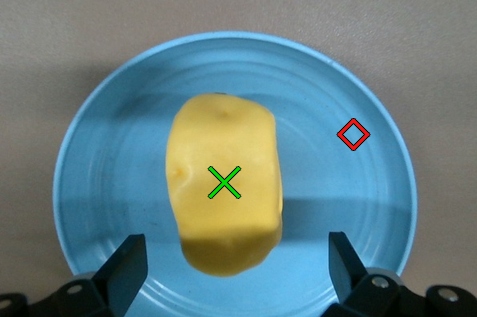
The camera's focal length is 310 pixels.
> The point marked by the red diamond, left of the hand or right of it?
Right
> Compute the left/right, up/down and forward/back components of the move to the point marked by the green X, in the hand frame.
0.2 inches to the left, then 1.5 inches up, then 0.8 inches back
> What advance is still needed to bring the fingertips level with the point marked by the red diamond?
0.4 inches
